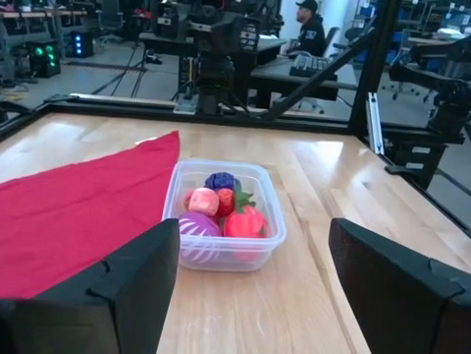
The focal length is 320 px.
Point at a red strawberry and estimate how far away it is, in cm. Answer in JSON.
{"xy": [227, 193], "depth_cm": 36.1}
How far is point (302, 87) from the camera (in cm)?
73.1
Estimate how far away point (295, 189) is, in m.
0.500
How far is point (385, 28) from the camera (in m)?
0.678
